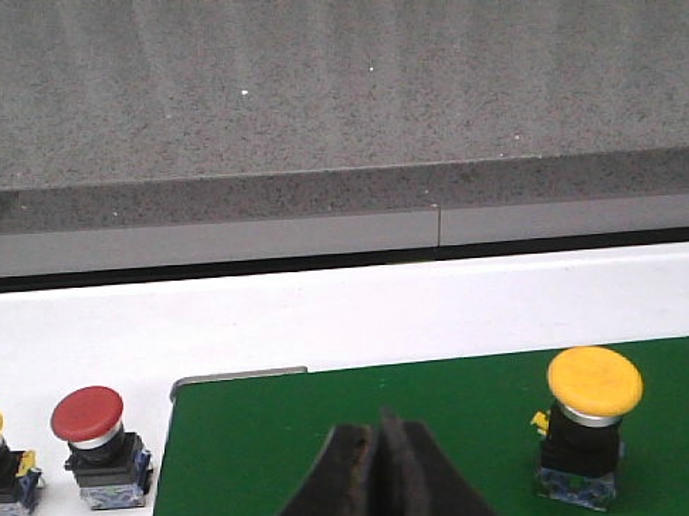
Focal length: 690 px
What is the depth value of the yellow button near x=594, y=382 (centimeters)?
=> Approximately 29.9cm.
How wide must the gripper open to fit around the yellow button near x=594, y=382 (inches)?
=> Approximately 1.5in.
